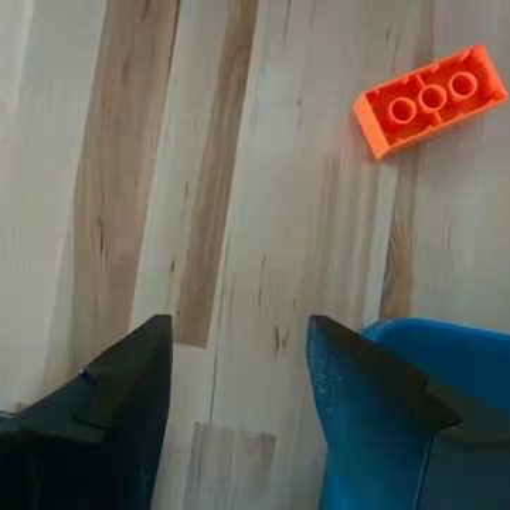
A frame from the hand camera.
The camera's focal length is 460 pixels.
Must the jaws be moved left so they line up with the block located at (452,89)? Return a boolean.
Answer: false
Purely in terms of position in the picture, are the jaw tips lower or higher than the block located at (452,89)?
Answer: lower
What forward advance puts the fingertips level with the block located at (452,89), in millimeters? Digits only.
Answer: 144
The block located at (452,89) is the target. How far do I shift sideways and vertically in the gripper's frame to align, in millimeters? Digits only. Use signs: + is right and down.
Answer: (111, -57)
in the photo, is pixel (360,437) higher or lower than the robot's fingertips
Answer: lower
